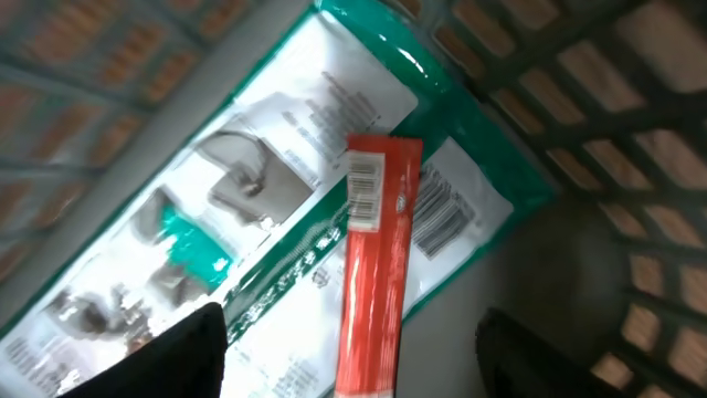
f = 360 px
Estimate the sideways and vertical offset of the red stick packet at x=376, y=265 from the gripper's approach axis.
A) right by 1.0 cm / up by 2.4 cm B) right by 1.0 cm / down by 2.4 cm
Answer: B)
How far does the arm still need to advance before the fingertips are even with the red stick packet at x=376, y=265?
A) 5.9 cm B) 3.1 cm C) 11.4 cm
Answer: A)
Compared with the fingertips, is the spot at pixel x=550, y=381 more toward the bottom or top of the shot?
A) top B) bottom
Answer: B)
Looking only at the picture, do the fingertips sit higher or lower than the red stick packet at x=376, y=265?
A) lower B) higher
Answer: A)
